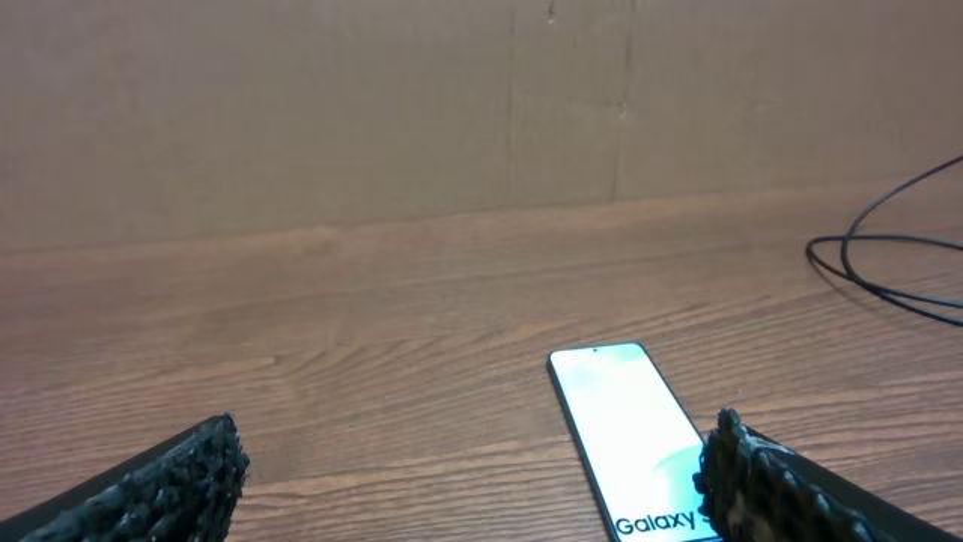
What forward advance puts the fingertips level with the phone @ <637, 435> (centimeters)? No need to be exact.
16 cm
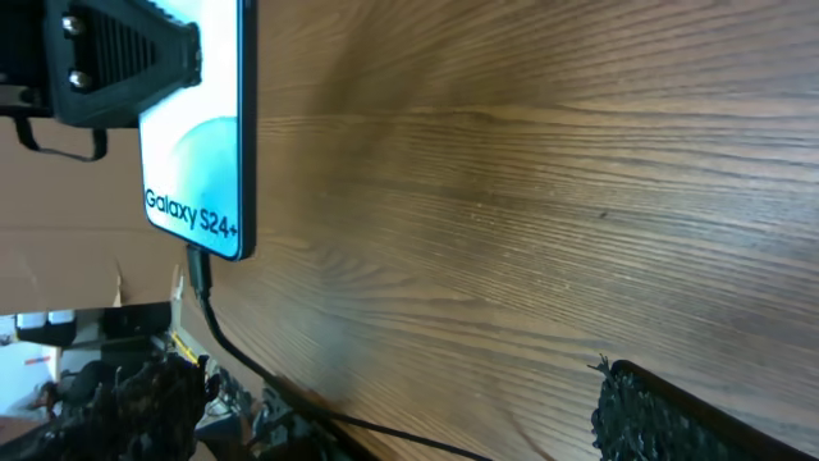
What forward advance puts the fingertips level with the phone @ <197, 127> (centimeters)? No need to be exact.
9 cm
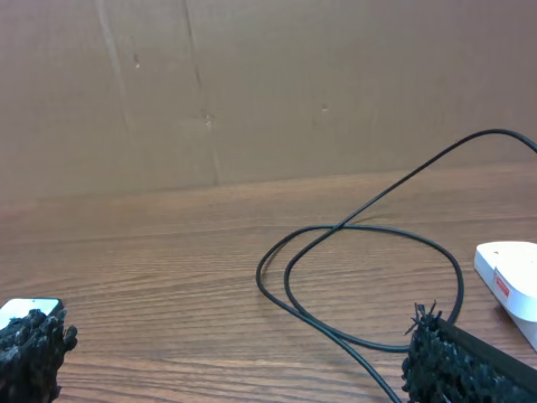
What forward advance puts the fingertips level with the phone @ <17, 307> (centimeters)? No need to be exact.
25 cm
